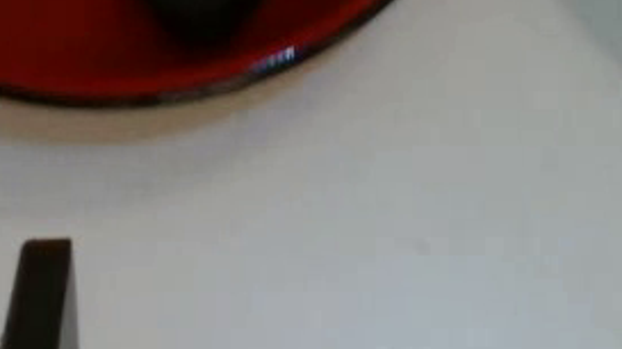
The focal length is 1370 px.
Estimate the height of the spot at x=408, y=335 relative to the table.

0 millimeters.

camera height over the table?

394 millimeters.

